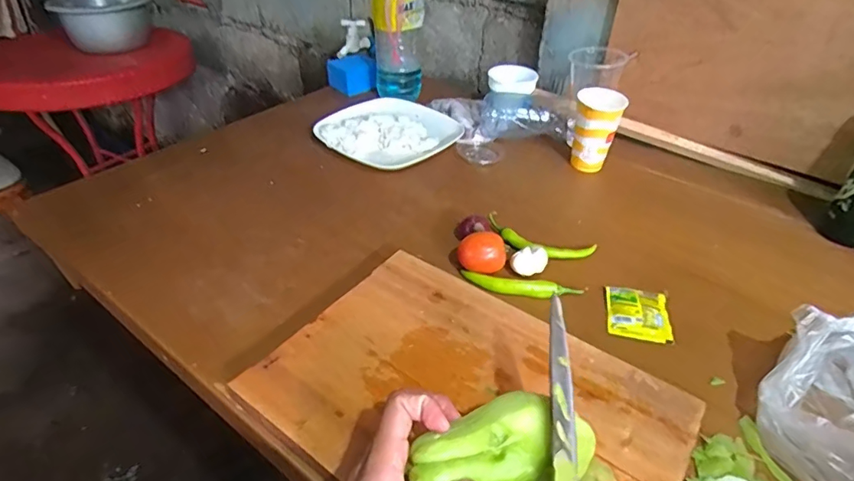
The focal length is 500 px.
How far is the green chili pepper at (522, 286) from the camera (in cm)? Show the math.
Endpoints: (462, 277), (584, 291)
Real span ≈ 14.4 cm
Apparent span = √((584 − 462)² + (291 − 277)²) = 123 px
Distance = focal length × real span / apparent span = 500 × 14.4 / 123 = 58.5 cm
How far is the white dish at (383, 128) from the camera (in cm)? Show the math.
Endpoints: (323, 118), (446, 148)
Real span ≈ 22.7 cm
Apparent span = √((446 − 323)² + (148 − 118)²) = 127 px
Distance = focal length × real span / apparent span = 500 × 22.7 / 127 = 89.4 cm
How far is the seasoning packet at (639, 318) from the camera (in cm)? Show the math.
Endpoints: (605, 287), (674, 341)
Real span ≈ 10.0 cm
Apparent span = √((674 − 605)² + (341 − 287)²) = 88 px
Distance = focal length × real span / apparent span = 500 × 10.0 / 88 = 56.8 cm
